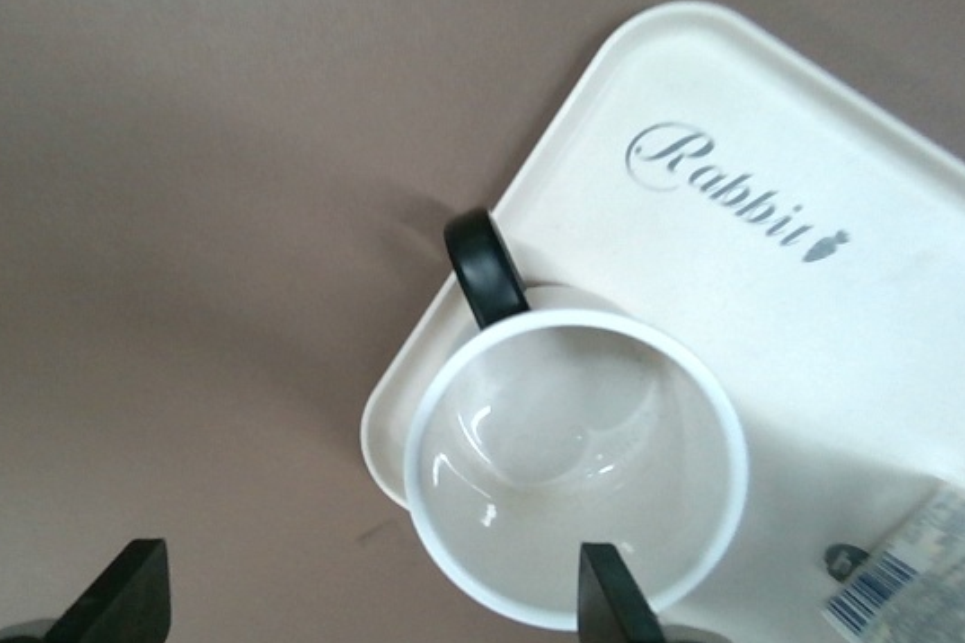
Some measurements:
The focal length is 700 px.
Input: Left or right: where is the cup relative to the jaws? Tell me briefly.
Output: Should be right.
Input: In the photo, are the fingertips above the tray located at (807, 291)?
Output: No.
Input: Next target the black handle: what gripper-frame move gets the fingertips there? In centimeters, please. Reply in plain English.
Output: 3.0 cm to the right, 7.3 cm up and 4.5 cm forward, relative to the hand.
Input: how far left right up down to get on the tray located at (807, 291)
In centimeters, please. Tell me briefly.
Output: It needs 15.8 cm to the right and 6.3 cm up.
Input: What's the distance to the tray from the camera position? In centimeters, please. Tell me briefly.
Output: 26.2 cm, roughly.
